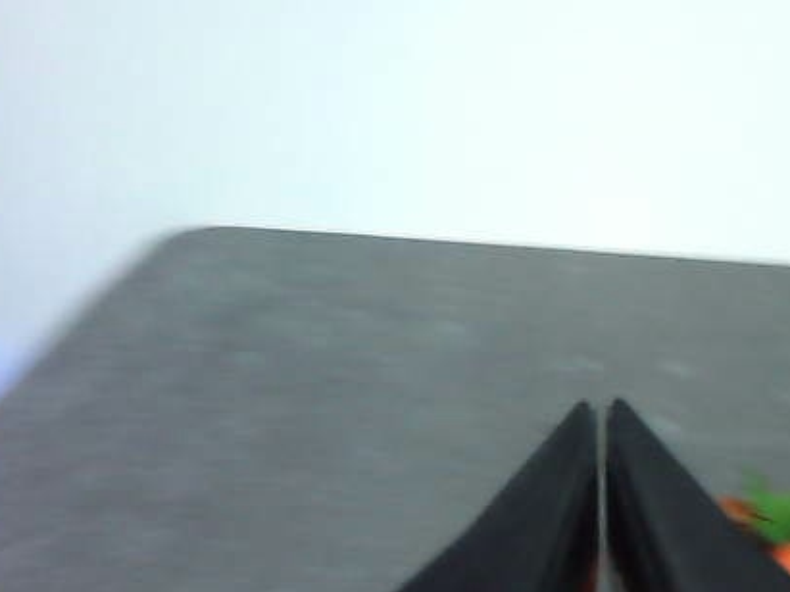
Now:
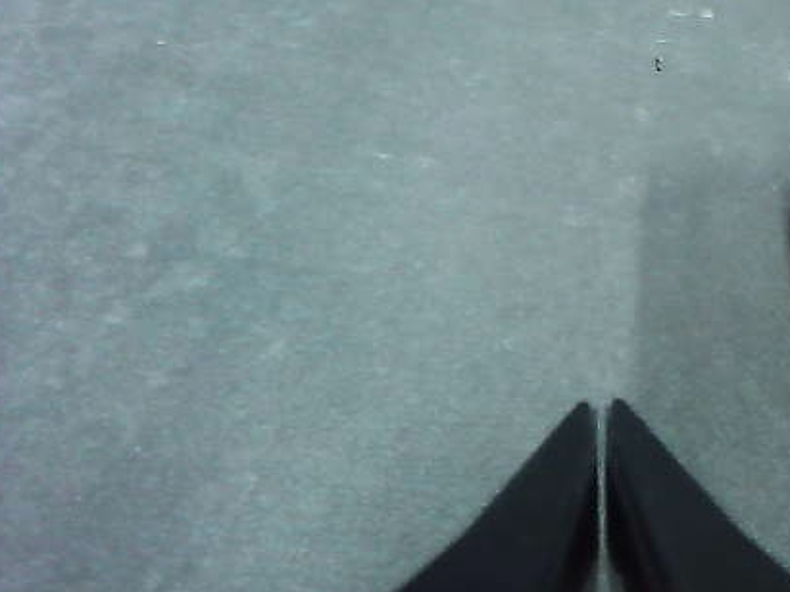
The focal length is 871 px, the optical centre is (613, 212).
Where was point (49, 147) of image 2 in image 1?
out of view
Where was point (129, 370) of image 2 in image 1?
out of view
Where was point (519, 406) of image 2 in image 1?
out of view
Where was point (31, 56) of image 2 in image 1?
[14, 508]
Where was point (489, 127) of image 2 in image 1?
[408, 525]
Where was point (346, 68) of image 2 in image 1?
[285, 478]
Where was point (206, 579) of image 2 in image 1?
out of view
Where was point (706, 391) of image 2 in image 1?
out of view
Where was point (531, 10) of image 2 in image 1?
[441, 385]
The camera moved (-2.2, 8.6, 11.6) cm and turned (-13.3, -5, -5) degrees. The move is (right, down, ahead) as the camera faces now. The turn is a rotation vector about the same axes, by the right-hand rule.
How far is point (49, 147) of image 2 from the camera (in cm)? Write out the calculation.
In image 1: out of view, so can't triangulate
Estimated depth ≈ 34.0 cm
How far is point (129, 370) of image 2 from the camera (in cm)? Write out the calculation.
In image 1: out of view, so can't triangulate
Estimated depth ≈ 26.1 cm
